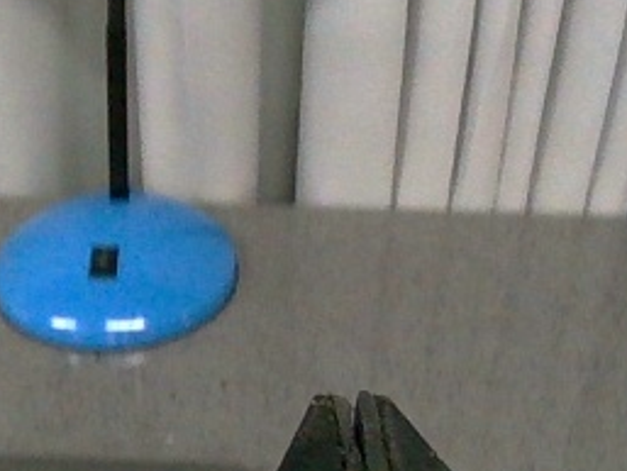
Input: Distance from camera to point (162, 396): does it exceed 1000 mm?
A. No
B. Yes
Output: A
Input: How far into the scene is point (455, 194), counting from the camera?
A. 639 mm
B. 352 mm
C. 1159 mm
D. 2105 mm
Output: A
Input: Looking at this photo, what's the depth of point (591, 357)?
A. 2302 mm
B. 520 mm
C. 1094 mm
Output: B
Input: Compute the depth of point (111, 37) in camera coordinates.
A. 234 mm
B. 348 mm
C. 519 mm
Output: C
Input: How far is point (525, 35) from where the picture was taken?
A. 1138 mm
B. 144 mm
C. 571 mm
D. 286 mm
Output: C
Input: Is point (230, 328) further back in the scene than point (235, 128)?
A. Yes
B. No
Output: B
